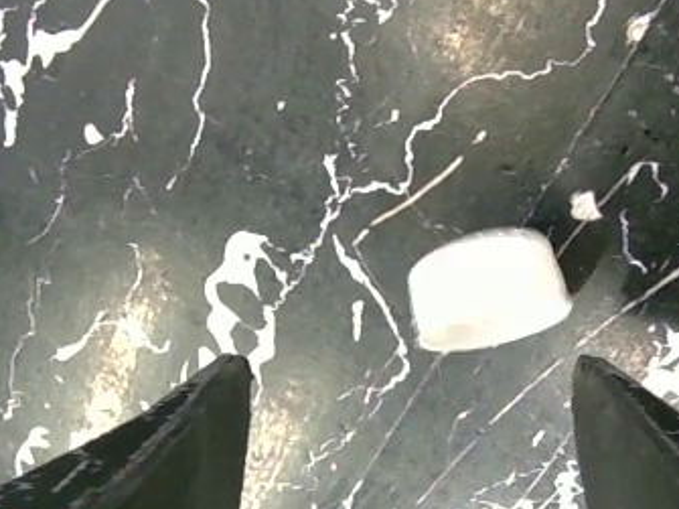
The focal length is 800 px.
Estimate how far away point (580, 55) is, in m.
0.154
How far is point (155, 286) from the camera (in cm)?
22.4
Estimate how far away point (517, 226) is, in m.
0.171
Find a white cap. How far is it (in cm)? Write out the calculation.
Pixel: (487, 288)
Endpoints: (411, 309), (558, 269)
Apparent span = sqrt((558 - 411)^2 + (309 - 269)^2) = 152 px
True span: about 3.2 cm
Depth = focal length * true span / apparent span = 800 * 3.2 / 152 = 16.8 cm
